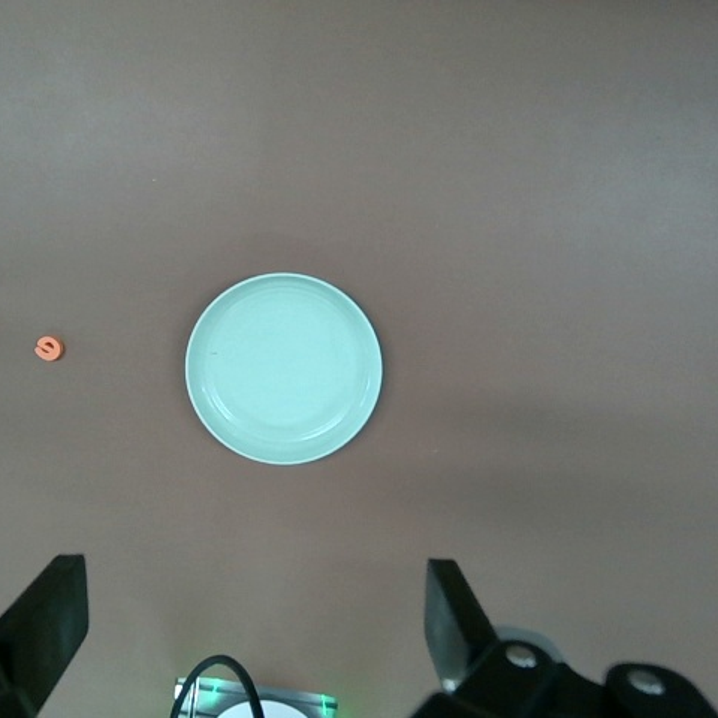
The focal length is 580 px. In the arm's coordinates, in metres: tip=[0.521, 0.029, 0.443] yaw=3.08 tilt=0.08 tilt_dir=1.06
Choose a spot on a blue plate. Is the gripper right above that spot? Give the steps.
Blue plate: pixel (284, 359)
Where the gripper would land: (300, 338)
Error right in the picture ≈ -0.016 m
Error up in the picture ≈ -0.023 m
Picture right, in the arm's axes = (cos(yaw), sin(yaw)) = (cos(3.08), sin(3.08)) = (-0.998, 0.062)
Picture up, in the arm's axes = (-sin(yaw), cos(yaw)) = (-0.062, -0.998)
Move = error right × picture right + error up × picture up = -0.016 × (-0.998, 0.062) + (-0.023) × (-0.062, -0.998) = (0.017, 0.022) m
New position = tip + move = (0.521, 0.029) + (0.017, 0.022) = (0.538, 0.051) m
Distance to move = √(0.017² + 0.022²) = 0.028 m
Lined up (within 0.02 m)? 0.028 ≥ 0.02, so no
